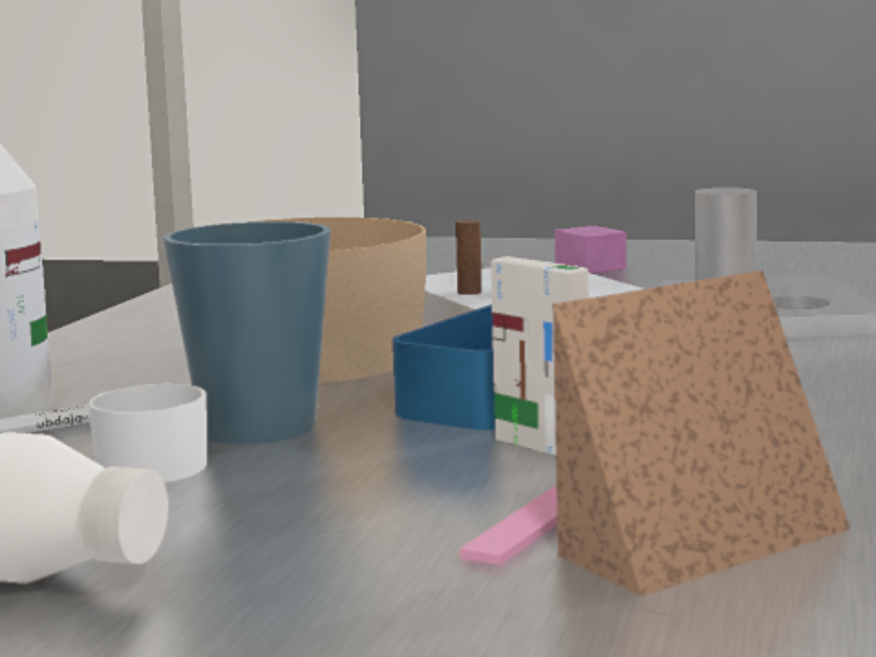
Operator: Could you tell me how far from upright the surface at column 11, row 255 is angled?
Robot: 0 deg
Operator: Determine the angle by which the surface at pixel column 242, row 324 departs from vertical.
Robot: 7 deg
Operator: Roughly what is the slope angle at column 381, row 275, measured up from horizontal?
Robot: 88 deg
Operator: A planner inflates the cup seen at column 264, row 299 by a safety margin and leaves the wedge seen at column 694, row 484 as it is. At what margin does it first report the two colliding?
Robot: 176 mm
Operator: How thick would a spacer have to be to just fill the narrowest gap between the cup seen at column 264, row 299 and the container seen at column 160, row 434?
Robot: 14 mm
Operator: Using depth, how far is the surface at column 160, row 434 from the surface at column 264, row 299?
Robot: 73 mm
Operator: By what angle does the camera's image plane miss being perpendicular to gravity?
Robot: 78 deg
